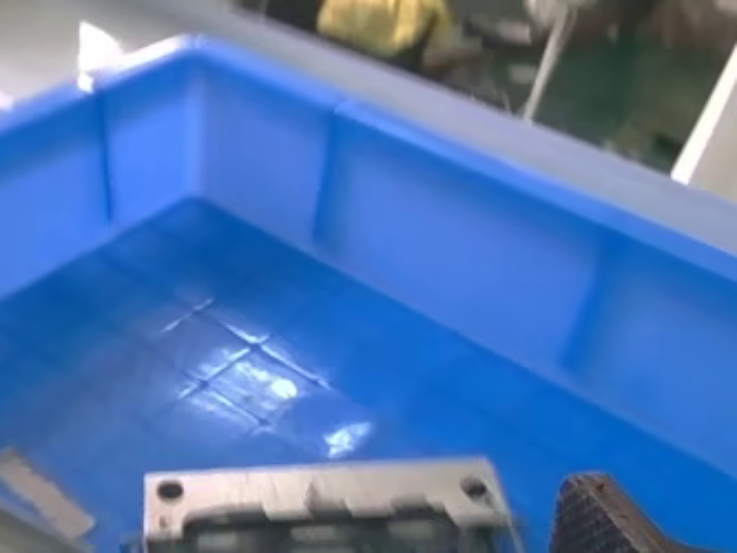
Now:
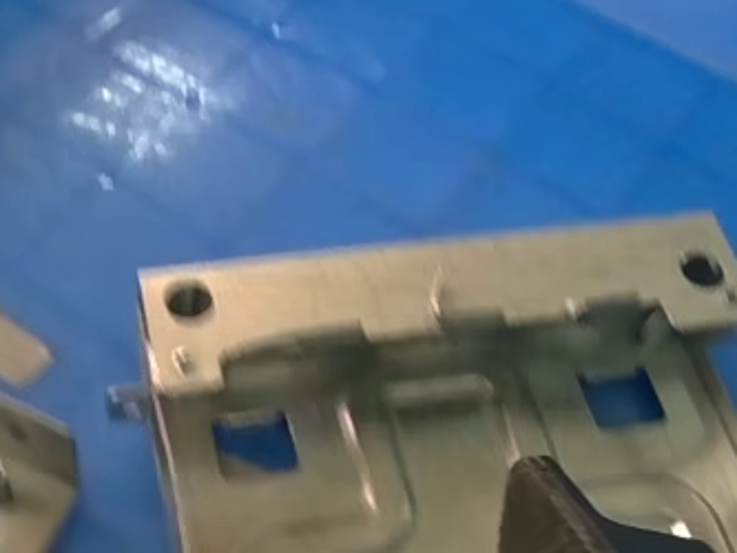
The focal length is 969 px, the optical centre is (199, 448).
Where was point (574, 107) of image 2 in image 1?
[446, 396]
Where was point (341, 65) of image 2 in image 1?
[300, 365]
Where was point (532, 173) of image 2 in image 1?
[412, 435]
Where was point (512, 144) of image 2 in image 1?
[401, 417]
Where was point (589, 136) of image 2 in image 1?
[453, 414]
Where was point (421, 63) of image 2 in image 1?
[351, 366]
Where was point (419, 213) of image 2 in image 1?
[335, 455]
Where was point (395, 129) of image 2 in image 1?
[327, 405]
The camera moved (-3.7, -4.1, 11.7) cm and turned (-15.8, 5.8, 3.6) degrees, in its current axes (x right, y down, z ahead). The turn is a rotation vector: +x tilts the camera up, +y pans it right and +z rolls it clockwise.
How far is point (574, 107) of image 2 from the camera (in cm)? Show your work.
Same point in image 1: (446, 396)
Lens distortion: small
With the camera's turn undone = (446, 396) rotated by (15.8, -5.8, -3.6) degrees = (342, 108)
Parallax in x = 342 - 574 = -232 px
Pixels from centre = 342 - 199 = 143 px
Depth = (focal length * move right - pixels from centre * move ahead) / parallax = (969 * (-3.7) - 143 * 11.7) / (-232) = (-3585.3 - 1673.1) / (-232) = -5258.4 / (-232) = 22.7 cm
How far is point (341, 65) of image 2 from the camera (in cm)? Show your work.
Same point in image 1: (300, 365)
Lens distortion: small
With the camera's turn undone = (300, 365) rotated by (15.8, -5.8, -3.6) degrees = (190, 80)
Parallax in x = 190 - 341 = -151 px
Pixels from centre = 190 - 199 = -9 px
Depth = (focal length * move right - pixels from centre * move ahead) / parallax = (969 * (-3.7) - (-9) * 11.7) / (-151) = (-3585.3 - (-105.3)) / (-151) = -3480 / (-151) = 23.0 cm
